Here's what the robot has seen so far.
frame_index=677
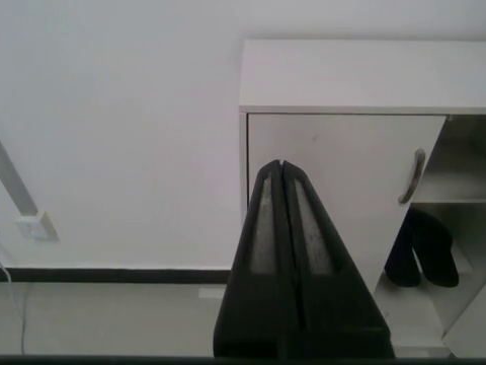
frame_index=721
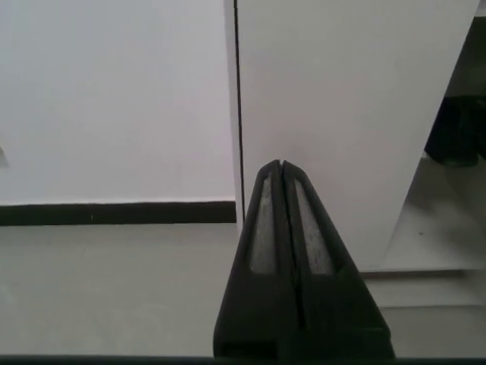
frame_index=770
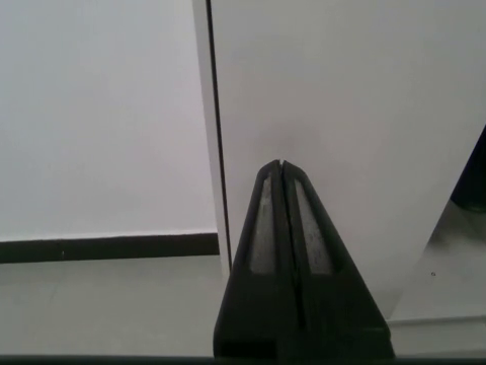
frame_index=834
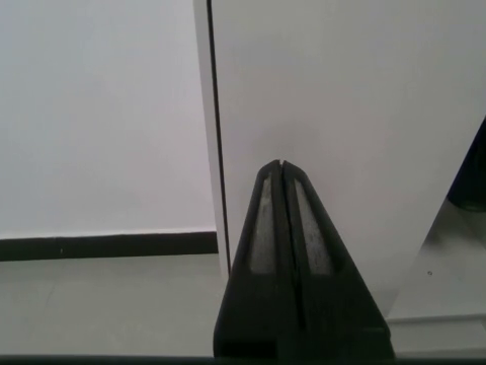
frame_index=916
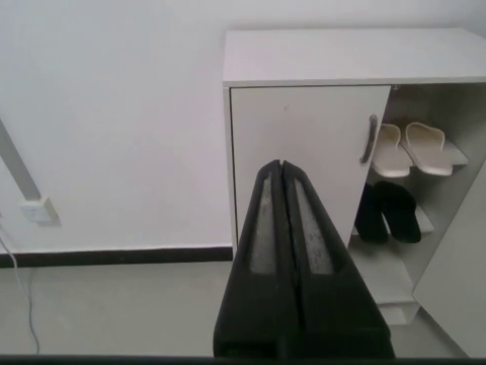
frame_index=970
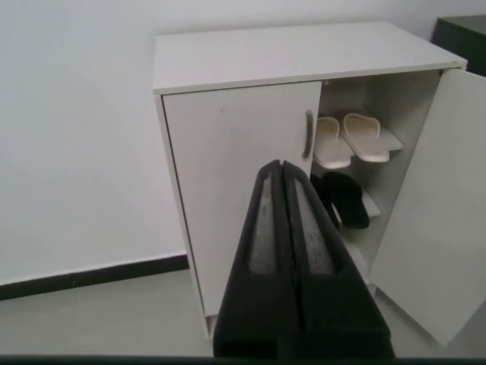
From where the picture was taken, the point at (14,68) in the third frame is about 49.7 centimeters away.
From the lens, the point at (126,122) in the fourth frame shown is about 55.6 centimeters away.
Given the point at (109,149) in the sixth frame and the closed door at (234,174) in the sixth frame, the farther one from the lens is the point at (109,149) in the sixth frame.
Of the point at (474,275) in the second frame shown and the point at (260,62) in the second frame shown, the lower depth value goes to the point at (260,62) in the second frame shown.
